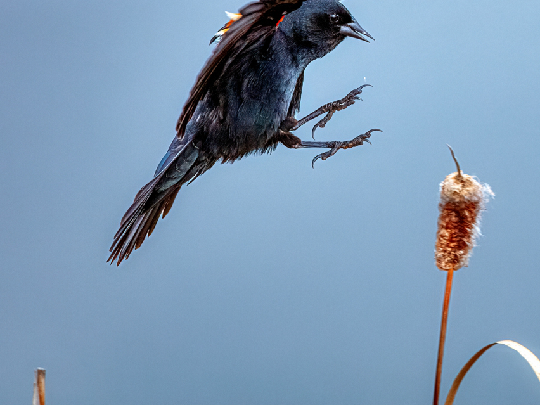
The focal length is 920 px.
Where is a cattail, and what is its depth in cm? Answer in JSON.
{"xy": [459, 218], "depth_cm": 50.2}
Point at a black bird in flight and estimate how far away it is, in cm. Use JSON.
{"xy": [253, 89], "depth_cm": 56.5}
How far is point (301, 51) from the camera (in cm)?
56.9
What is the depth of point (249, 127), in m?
0.567
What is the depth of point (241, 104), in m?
0.566
